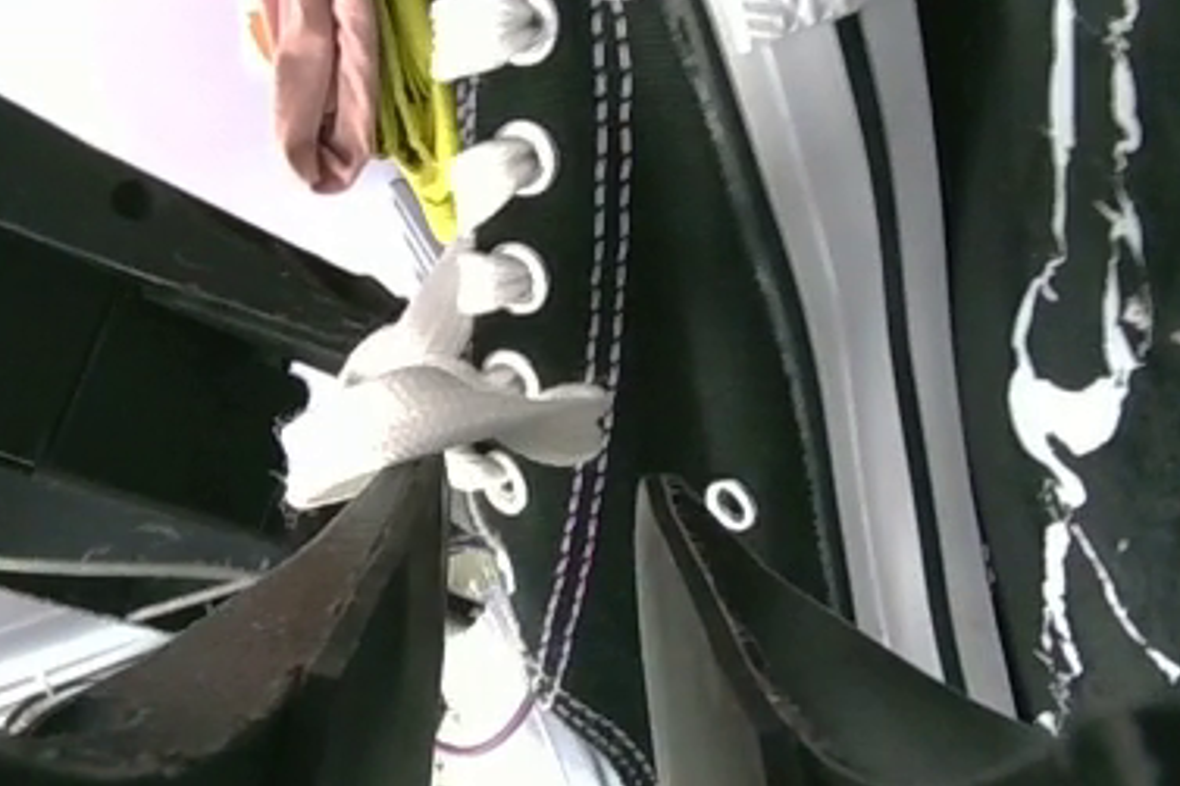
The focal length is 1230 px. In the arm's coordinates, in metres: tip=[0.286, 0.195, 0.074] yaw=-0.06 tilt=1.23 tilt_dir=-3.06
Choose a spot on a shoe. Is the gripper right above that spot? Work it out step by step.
Shoe: pixel (690, 286)
Going straight down, the gripper lands at: (1008, 326)
Error right in the picture ≈ -0.019 m
Error up in the picture ≈ 0.002 m
Picture right, in the arm's axes = (cos(yaw), sin(yaw)) = (cos(-0.06), sin(-0.06)) = (0.998, -0.060)
Picture up, in the arm's axes = (-sin(yaw), cos(yaw)) = (0.060, 0.998)
Move = error right × picture right + error up × picture up = -0.019 × (0.998, -0.060) + 0.002 × (0.060, 0.998) = (-0.019, 0.003) m
Target = tip + move = (0.286, 0.195) + (-0.019, 0.003) = (0.267, 0.198) m
Distance to move = √((-0.019)² + 0.003²) = 0.019 m
Lined up (within 0.02 m)? 0.019 < 0.02, so yes
